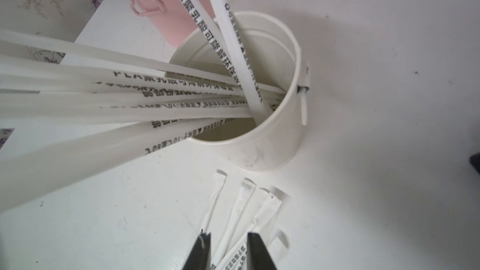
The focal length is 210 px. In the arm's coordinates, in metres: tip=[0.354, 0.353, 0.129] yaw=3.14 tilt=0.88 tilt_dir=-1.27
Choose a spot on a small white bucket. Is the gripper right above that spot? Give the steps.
Small white bucket: at (260, 148)
Spot straight below the gripper: (268, 227)
Error right in the picture ≈ 0.012 m, ignoring height (the point only appears left of the landing spot because of the viewpoint)
Error up in the picture ≈ 0.050 m
Picture right, in the arm's axes = (cos(yaw), sin(yaw)) = (cos(3.14), sin(3.14)) = (-1.000, 0.002)
Picture up, in the arm's axes = (-sin(yaw), cos(yaw)) = (-0.002, -1.000)
Move = error right × picture right + error up × picture up = 0.012 × (-1.000, 0.002) + 0.050 × (-0.002, -1.000) = (-0.012, -0.050) m
Goal = tip + move = (0.354, 0.353) + (-0.012, -0.050) = (0.342, 0.303) m
Distance to move = √((-0.012)² + (-0.050)²) = 0.051 m
Lined up (within 0.02 m)? 0.051 ≥ 0.02, so no
